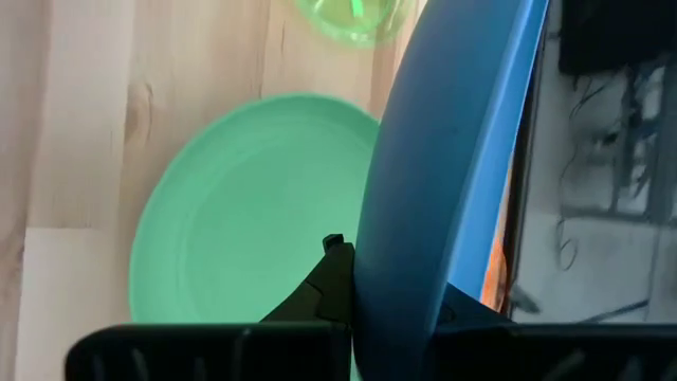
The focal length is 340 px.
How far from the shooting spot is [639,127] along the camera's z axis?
2449 mm

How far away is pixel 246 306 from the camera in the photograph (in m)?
0.286

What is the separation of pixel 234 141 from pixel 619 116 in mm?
3220

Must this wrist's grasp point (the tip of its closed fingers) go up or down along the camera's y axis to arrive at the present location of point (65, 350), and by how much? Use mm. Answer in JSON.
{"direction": "down", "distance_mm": 84}

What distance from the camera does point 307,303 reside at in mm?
65

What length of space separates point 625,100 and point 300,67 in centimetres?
306.2

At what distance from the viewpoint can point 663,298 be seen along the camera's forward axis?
11.787 feet

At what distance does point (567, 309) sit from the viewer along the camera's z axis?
8.372 feet

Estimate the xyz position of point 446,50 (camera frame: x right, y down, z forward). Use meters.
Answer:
(0.021, -0.026, 0.063)

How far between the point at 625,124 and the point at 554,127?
2.531ft

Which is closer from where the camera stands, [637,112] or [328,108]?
[328,108]

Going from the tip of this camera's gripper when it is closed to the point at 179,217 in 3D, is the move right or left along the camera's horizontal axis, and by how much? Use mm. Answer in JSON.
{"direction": "left", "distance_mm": 125}

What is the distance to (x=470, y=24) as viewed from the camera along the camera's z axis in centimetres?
6.2

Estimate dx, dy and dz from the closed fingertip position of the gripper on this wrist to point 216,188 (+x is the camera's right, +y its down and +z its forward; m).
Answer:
(-0.103, -0.021, 0.155)

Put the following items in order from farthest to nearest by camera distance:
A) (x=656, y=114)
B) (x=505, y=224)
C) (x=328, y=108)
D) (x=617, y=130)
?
(x=617, y=130) → (x=656, y=114) → (x=505, y=224) → (x=328, y=108)

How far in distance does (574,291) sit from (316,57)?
120.66 inches

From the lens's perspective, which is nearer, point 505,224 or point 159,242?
point 159,242

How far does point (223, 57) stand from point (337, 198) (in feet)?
0.506

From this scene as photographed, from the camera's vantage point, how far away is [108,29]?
217 millimetres

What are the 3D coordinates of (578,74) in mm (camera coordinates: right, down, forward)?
(1542, -749, 2169)

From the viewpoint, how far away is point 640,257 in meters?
3.193

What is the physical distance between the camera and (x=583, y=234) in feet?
8.505

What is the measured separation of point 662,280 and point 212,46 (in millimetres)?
4878

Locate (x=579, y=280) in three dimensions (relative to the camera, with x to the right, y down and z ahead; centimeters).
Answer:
(186.7, 68.2, 261.5)

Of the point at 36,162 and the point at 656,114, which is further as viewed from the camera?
the point at 656,114

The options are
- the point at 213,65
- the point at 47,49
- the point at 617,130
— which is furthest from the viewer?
the point at 617,130

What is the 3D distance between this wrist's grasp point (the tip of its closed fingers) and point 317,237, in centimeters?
21.4
